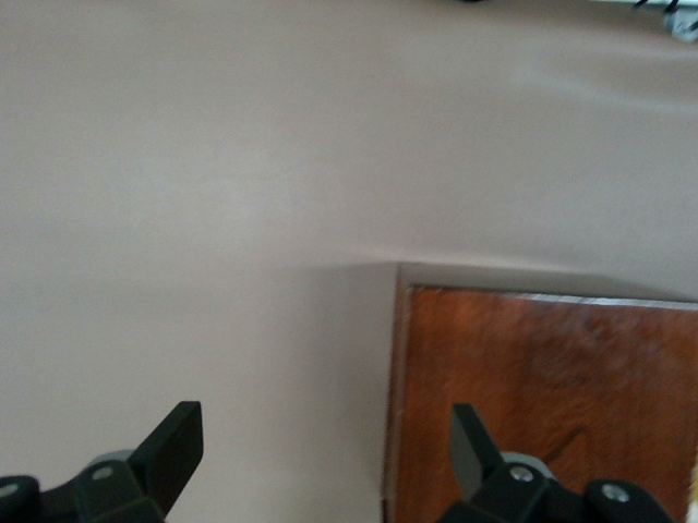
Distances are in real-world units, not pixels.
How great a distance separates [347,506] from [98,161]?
1.970 ft

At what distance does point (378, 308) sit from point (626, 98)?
41.6 centimetres

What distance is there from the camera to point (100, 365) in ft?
1.995

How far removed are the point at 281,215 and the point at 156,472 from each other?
0.473 m

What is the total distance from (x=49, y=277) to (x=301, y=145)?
40.9cm

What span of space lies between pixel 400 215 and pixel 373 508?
420 mm

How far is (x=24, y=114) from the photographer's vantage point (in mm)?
580

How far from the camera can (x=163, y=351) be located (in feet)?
1.971

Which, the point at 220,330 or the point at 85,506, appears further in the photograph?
the point at 220,330

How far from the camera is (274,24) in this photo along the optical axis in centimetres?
55.0

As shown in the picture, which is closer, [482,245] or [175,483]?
[175,483]

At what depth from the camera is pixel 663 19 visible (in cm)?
52.1

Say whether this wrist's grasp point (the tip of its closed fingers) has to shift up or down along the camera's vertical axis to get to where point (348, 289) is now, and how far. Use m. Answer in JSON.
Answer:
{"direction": "up", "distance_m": 0.031}

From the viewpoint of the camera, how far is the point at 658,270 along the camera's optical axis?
551 mm

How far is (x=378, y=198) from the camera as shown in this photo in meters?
0.562

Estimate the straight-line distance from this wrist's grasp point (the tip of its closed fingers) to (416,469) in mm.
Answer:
251

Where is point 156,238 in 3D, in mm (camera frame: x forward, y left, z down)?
(586, 273, -39)

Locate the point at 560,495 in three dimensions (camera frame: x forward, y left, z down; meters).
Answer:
(0.106, -0.052, 0.058)

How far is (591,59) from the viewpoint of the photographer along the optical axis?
1.740 ft

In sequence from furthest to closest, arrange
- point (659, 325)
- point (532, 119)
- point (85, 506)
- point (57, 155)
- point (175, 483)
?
point (57, 155)
point (532, 119)
point (659, 325)
point (175, 483)
point (85, 506)

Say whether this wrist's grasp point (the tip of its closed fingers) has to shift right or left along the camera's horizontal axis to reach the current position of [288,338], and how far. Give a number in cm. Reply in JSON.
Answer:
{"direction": "left", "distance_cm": 7.9}

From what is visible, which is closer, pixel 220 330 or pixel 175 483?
pixel 175 483

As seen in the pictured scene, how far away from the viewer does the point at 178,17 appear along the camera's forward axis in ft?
1.825

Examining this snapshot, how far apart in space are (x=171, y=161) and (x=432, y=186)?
0.355 meters

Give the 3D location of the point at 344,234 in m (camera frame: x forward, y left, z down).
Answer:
(0.570, 0.011, -0.042)

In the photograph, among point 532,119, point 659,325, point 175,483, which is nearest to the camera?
point 175,483

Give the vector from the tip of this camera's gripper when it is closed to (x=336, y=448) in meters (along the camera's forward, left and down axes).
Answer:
(0.434, 0.012, 0.197)
